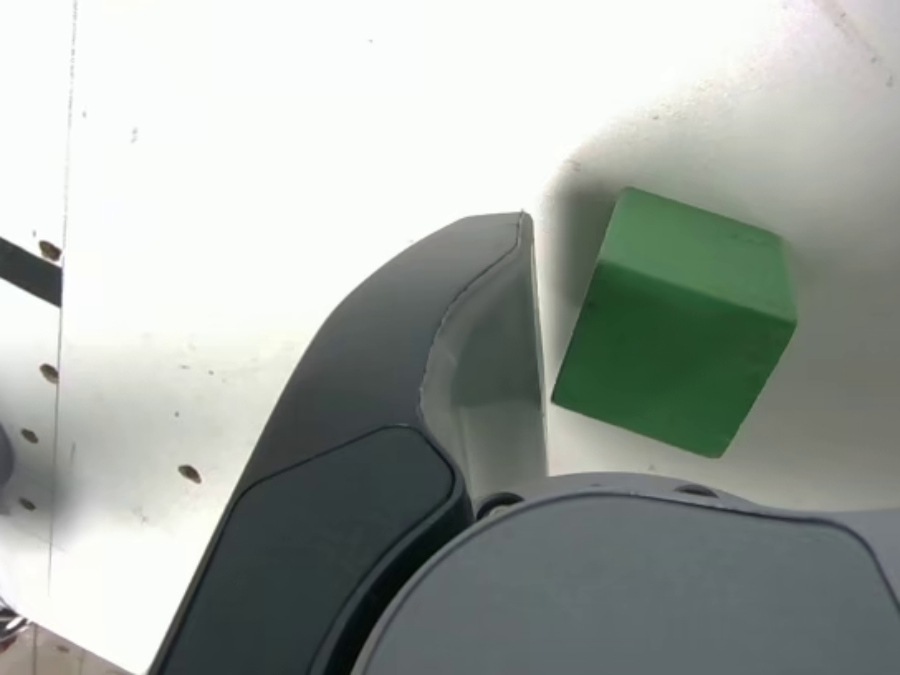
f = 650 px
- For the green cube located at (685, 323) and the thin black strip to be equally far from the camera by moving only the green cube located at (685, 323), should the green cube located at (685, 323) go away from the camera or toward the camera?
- Away from the camera
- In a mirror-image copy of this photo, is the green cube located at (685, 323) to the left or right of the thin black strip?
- Left
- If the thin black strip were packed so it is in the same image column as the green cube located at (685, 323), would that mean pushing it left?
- No
